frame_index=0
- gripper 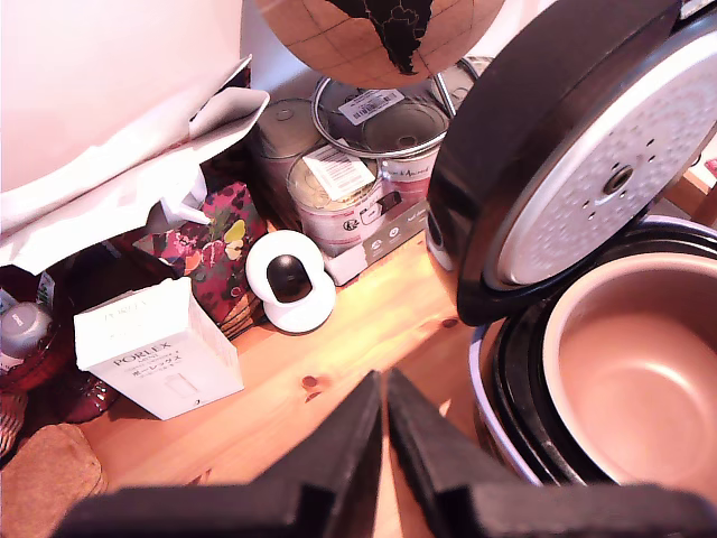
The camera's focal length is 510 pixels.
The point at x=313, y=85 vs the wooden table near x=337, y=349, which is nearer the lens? wooden table near x=337, y=349
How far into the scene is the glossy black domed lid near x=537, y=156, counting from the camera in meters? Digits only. 0.196
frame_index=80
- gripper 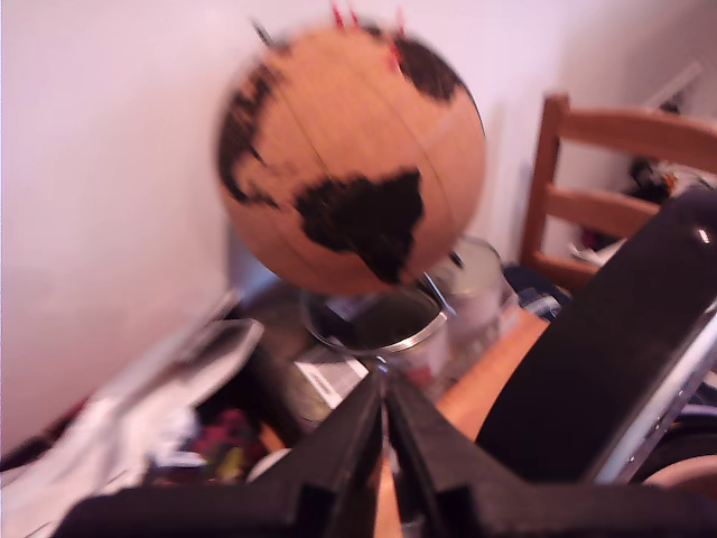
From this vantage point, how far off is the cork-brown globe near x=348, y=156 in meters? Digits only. 0.348
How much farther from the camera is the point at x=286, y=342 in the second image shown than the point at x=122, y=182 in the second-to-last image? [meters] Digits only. 0.120
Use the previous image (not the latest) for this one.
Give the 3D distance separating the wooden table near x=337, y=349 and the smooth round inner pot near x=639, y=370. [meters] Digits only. 0.278
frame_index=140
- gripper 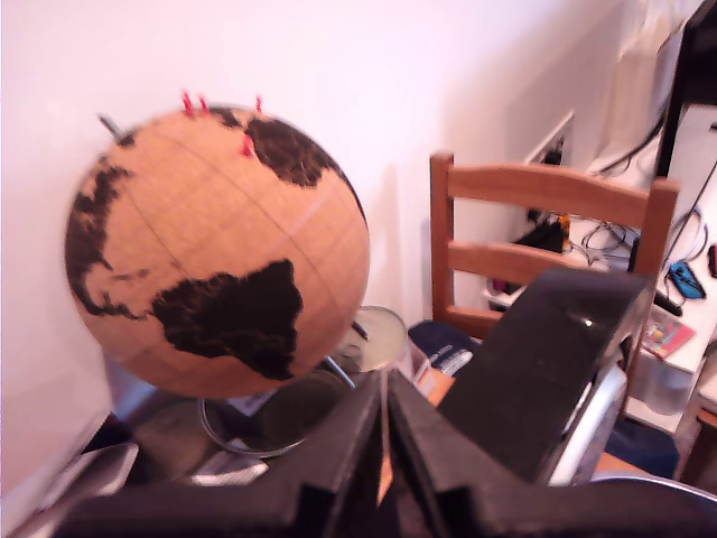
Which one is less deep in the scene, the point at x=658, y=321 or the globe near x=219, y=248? globe near x=219, y=248
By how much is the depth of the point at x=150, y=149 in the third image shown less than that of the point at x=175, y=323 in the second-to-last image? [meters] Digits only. 0.241
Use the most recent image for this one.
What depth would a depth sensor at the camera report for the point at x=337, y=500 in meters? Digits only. 0.076
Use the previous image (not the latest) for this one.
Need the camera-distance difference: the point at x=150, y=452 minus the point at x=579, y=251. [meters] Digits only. -0.793
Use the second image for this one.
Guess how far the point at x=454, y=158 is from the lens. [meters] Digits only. 0.374
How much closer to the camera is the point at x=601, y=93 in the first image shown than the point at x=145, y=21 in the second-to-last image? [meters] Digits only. 0.230
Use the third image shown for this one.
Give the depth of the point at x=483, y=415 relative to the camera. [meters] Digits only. 0.156
